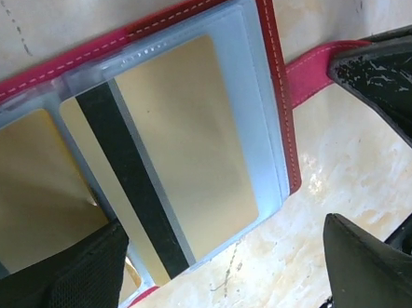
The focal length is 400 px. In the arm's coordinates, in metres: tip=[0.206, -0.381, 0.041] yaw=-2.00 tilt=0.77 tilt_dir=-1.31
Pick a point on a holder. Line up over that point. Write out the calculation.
Holder: at (106, 42)
Spot straight below the gripper: (203, 207)
Gap right in the picture ≈ -0.030 m
Gap up in the picture ≈ 0.065 m
Picture right, in the arm's axes = (cos(yaw), sin(yaw)) = (cos(-2.00), sin(-2.00)) = (-0.416, -0.909)
Picture up, in the arm's axes = (-sin(yaw), cos(yaw)) = (0.909, -0.416)
Move = gap right * picture right + gap up * picture up = -0.030 * (-0.416, -0.909) + 0.065 * (0.909, -0.416) = (0.072, 0.000) m
New position = tip + move = (0.206, -0.381) + (0.072, 0.000) = (0.278, -0.381) m
Length of the move = sqrt(0.072^2 + 0.000^2) = 0.072 m
Lined up already (within 0.02 m)? 0.072 >= 0.02, so no
